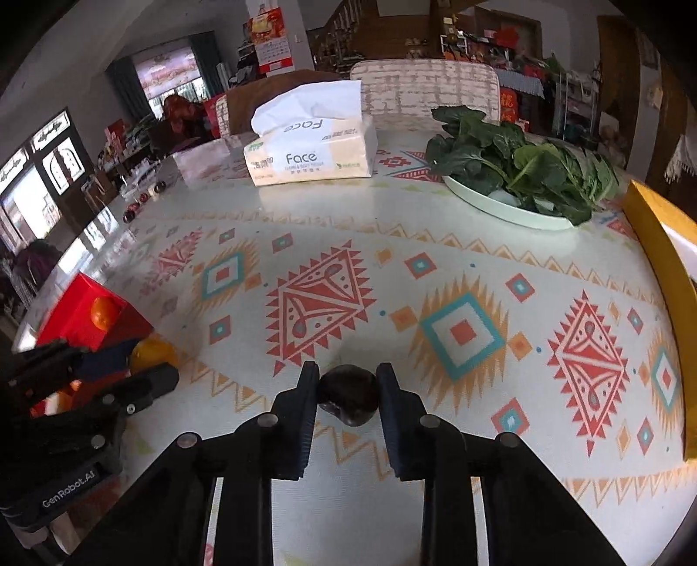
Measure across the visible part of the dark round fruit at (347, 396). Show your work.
Physical size: about 2.4 cm
Endpoints: (334, 416), (365, 369)
Size in the image = sqrt((365 - 334)^2 + (416 - 369)^2) = 56 px
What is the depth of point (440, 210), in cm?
20.8
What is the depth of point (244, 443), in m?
0.07
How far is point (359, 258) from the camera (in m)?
0.19
